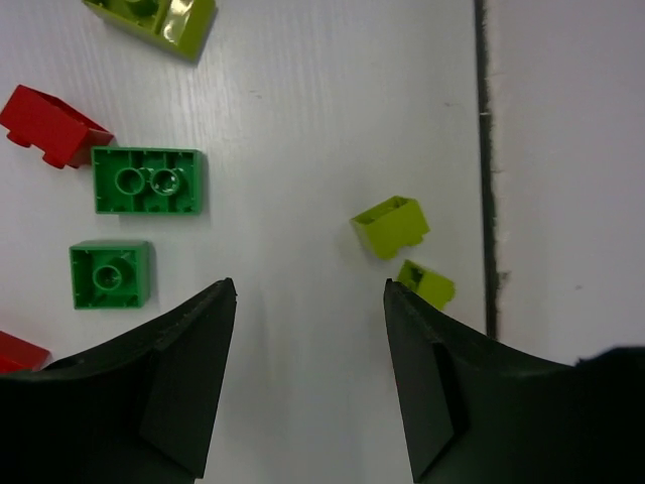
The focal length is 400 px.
Suppose the dark green lego at (x=137, y=180) is moved to where the red lego at (x=36, y=118) now sits. Which way does it go in the image, right or left?

Left

If the dark green lego at (x=137, y=180) and the red lego at (x=36, y=118) traded places in a tray, with the dark green lego at (x=137, y=180) moving to where the red lego at (x=36, y=118) is, which way in the image would the dark green lego at (x=137, y=180) move, left or right?

Left

